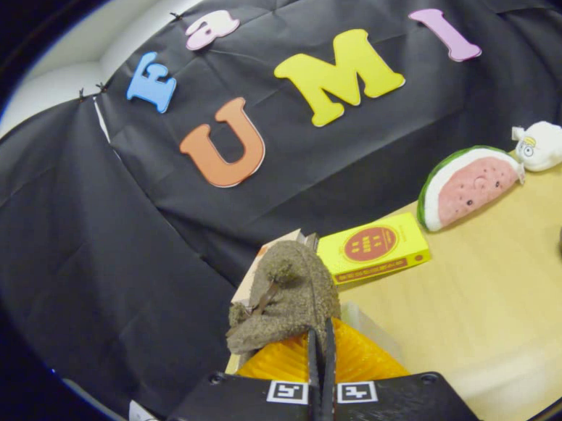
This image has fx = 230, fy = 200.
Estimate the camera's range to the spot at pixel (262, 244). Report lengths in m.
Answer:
0.950 m
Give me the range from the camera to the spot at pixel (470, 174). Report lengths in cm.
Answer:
39.0 cm
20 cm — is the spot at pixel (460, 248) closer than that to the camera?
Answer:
No
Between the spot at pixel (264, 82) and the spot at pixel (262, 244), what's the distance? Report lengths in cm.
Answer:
71.1 cm
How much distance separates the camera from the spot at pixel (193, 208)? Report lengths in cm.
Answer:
93.2 cm
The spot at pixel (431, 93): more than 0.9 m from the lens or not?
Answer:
No
